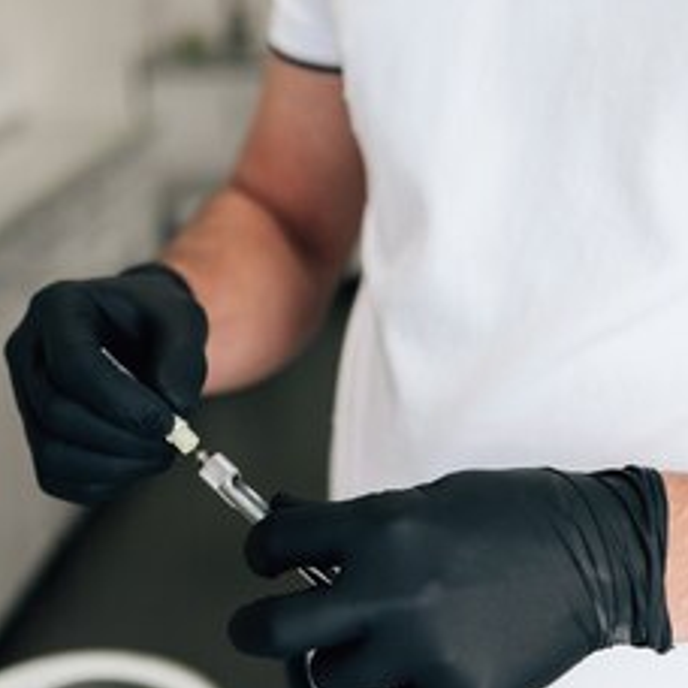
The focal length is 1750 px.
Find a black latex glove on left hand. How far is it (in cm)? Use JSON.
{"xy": [466, 586], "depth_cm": 67.8}
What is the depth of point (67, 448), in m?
0.839
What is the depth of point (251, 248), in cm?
96.8
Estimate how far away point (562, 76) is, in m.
0.758
